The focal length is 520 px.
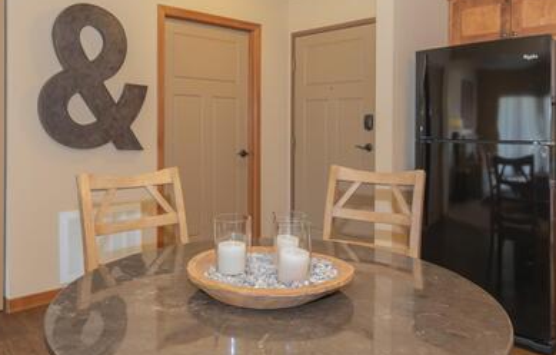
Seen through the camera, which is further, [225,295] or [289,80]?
[289,80]

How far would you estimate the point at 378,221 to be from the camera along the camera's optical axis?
1.93 metres

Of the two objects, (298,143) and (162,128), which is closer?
(162,128)

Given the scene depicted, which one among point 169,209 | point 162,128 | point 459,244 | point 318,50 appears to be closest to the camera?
point 169,209

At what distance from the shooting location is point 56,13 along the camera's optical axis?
3.14 meters

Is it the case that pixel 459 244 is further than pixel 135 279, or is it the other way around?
pixel 459 244

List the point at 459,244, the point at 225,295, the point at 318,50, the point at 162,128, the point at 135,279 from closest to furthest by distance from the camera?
the point at 225,295 → the point at 135,279 → the point at 459,244 → the point at 162,128 → the point at 318,50

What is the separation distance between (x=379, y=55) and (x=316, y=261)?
80.0 inches

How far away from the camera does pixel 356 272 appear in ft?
4.73

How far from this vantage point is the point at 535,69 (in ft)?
8.45

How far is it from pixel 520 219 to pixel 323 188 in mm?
1895

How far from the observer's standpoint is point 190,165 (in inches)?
160

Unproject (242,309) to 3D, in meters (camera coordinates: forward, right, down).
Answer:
(1.15, -0.08, 0.29)

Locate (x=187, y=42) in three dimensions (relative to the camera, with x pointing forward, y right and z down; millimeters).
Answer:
(3930, -703, -1053)

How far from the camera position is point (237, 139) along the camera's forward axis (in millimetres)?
4370

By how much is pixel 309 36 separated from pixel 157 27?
1.42m

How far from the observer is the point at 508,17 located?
3.20m

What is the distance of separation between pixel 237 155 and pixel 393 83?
169 cm

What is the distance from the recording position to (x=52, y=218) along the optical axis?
10.6 ft

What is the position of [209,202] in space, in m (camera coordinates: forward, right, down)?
(4.21, -0.56, 0.20)

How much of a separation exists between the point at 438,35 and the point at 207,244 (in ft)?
7.89

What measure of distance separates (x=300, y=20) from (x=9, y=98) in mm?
2524

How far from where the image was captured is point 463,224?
2.91 meters
